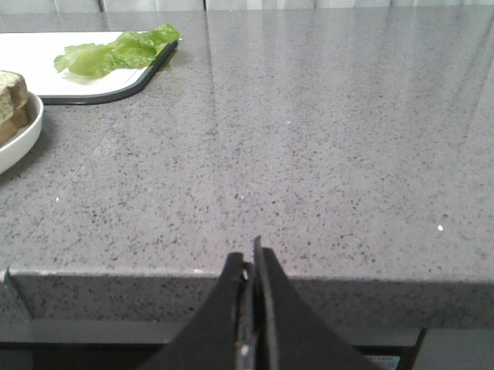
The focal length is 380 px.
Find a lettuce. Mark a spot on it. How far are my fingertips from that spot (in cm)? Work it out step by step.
Where the fingertips would meet: at (254, 280), depth ≈ 11.7 cm
Lettuce: at (134, 49), depth ≈ 42.9 cm
Ahead = object depth - fingertip depth = 42.9 - 11.7 = 31.2 cm
Right of the fingertips ≈ -12.6 cm
Down from the fingertips ≈ -17.4 cm
Distance = sqrt(ahead^2 + right^2 + down^2) = sqrt(31.2^2 + (-12.6)^2 + (-17.4)^2) = 37.9 cm
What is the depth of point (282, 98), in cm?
36.3
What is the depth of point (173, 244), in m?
0.203
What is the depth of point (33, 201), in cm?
23.8
